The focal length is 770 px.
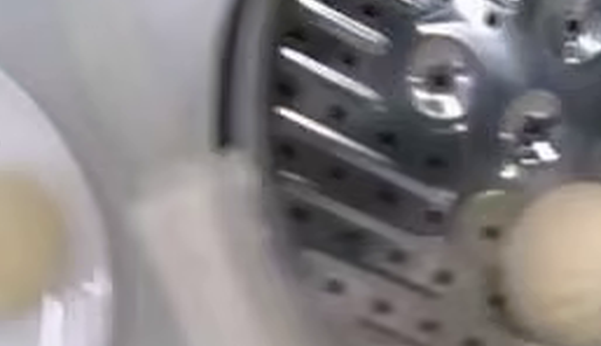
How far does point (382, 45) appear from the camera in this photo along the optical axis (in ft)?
1.102

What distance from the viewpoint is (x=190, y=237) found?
0.273 meters

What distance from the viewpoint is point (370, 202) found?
336 mm

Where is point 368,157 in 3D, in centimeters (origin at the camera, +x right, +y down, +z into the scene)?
(3.0, -0.6, 33.6)

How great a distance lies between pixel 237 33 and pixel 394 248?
4.51 inches

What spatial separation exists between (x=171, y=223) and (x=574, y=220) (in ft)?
0.552

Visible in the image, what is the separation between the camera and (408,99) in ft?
1.113

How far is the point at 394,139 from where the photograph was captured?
338 millimetres

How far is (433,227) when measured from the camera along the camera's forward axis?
0.343 meters

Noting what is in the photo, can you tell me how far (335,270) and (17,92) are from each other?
20.3 centimetres

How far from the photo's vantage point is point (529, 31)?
352mm

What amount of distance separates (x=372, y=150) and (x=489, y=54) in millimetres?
70

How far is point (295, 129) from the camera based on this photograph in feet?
1.077

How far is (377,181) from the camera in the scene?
337 mm

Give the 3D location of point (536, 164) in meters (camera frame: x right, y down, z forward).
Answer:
(0.110, -0.004, 0.355)

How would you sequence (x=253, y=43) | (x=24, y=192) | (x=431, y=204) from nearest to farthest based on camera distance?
(x=253, y=43) < (x=431, y=204) < (x=24, y=192)

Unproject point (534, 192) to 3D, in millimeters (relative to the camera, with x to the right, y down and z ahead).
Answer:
(109, 9, 355)

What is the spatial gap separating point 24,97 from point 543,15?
0.267m

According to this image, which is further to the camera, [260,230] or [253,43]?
[253,43]

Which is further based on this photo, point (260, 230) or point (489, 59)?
point (489, 59)

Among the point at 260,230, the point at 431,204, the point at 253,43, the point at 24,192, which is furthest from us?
the point at 24,192

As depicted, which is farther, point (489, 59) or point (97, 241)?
point (97, 241)

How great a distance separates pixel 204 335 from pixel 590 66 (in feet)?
0.719
